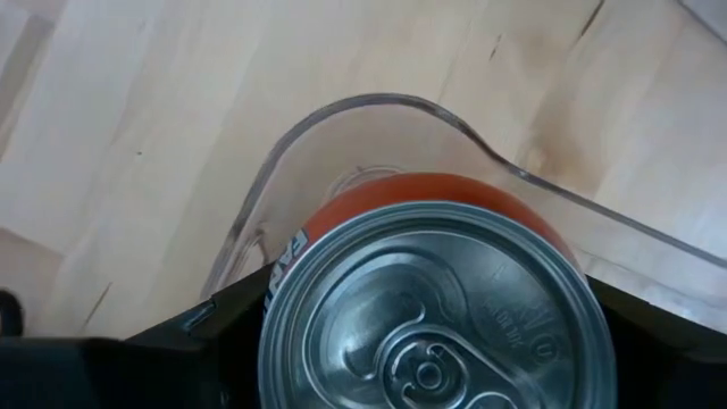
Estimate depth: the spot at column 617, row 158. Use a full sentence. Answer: In this image, the depth of the spot at column 617, row 158 is roughly 7.8 inches.
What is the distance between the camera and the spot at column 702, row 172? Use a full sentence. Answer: Seen from the camera, the spot at column 702, row 172 lies at a depth of 7.9 inches.
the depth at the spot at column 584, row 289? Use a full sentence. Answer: The photo places the spot at column 584, row 289 at a depth of 2.7 inches.
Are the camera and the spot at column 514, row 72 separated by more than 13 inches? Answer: nope
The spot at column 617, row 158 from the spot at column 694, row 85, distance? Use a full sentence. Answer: As the crow flies, the spot at column 617, row 158 to the spot at column 694, row 85 is 2.2 inches.
